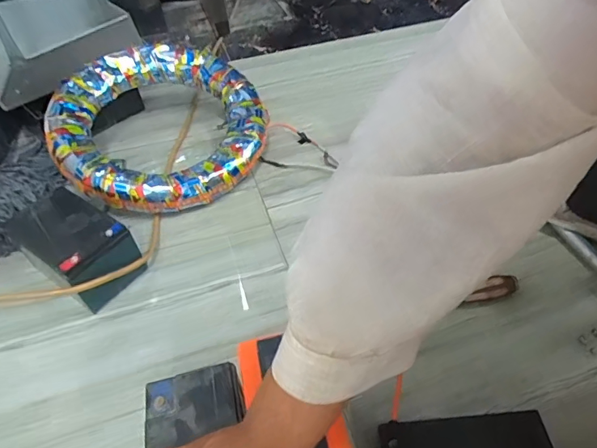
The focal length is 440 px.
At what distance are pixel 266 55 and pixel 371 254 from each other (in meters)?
1.043

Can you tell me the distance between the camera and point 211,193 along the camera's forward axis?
765 millimetres

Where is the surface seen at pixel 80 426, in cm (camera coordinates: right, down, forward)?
(-26.2, 24.3, 54.3)

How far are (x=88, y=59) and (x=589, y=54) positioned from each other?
0.947 metres

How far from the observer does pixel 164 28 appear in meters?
1.333

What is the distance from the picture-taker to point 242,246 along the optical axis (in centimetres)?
72.5

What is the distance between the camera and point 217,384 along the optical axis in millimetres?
386

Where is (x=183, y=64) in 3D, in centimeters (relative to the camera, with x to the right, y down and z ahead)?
(-23.5, -32.6, 91.6)

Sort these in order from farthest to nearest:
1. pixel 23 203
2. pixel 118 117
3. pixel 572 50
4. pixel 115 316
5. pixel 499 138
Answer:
pixel 118 117
pixel 23 203
pixel 115 316
pixel 499 138
pixel 572 50

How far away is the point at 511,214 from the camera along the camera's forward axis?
0.217 meters

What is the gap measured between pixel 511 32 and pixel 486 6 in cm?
2.6

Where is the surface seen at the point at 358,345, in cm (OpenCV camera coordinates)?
(3.4, 6.8, 24.9)

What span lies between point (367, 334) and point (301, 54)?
3.418ft

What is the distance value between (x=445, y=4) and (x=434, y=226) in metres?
1.290

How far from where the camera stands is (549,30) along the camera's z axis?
18.8 centimetres

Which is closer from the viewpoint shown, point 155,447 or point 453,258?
point 453,258

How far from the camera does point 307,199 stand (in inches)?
30.69

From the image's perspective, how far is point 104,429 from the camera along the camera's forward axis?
21.24 inches

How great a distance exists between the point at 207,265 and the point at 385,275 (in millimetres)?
506

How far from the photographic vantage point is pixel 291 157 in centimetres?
86.4

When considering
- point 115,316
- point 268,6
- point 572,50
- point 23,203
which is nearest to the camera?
point 572,50

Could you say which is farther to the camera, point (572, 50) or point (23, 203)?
point (23, 203)

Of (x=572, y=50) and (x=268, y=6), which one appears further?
(x=268, y=6)
